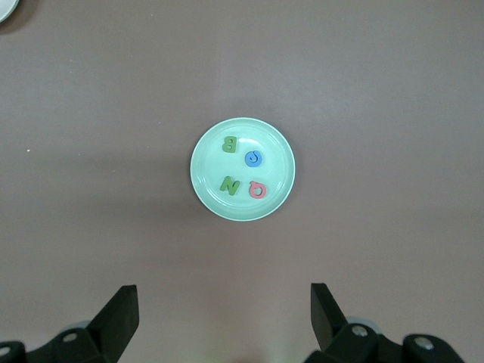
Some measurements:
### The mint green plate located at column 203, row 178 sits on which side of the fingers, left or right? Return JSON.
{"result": "left"}

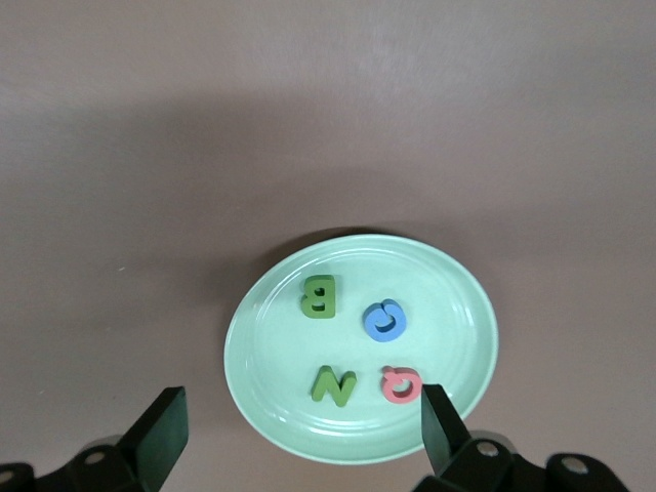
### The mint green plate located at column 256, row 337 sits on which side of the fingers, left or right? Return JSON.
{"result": "left"}

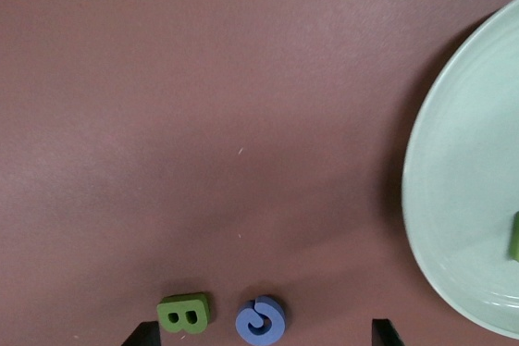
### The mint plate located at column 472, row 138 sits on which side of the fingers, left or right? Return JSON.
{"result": "right"}

